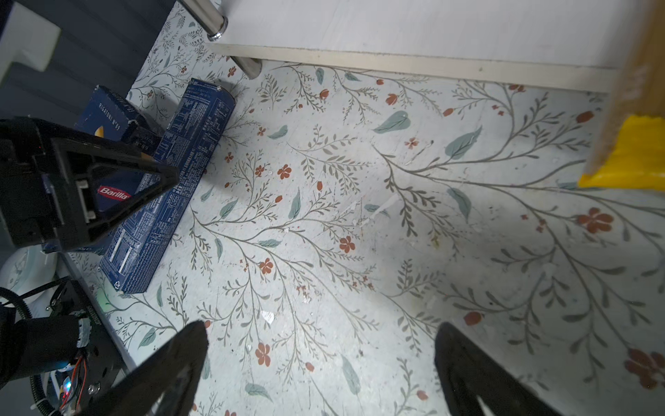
How far must the fingertips go to be at the narrow blue box at (139, 240) (mm)?
Answer: From the fingertips, the distance to the narrow blue box at (139, 240) comes to 292 millimetres.
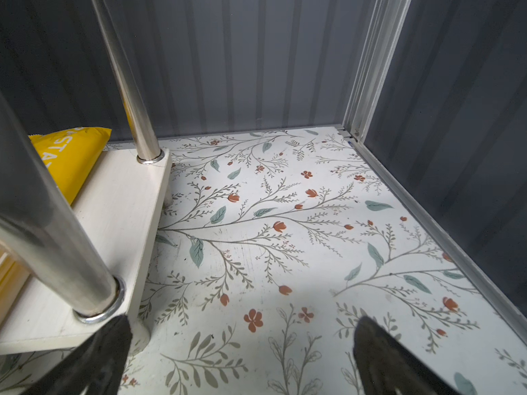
How far must the fingertips go to be at the yellow plastic spaghetti bag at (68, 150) (mm)?
Answer: From the fingertips, the distance to the yellow plastic spaghetti bag comes to 233 millimetres.
